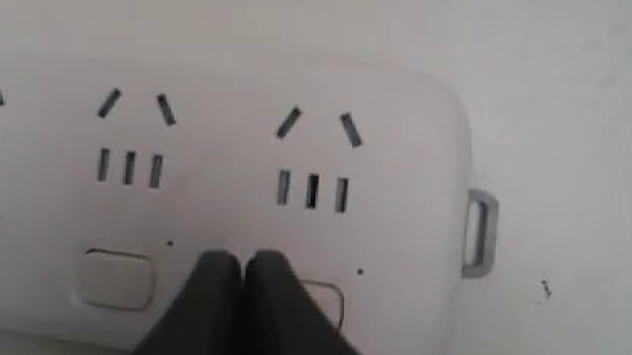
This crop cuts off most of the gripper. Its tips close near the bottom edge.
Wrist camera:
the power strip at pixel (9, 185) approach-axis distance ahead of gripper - 4.8 cm
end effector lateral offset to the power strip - left 4.9 cm
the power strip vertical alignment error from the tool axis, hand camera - up 0.7 cm
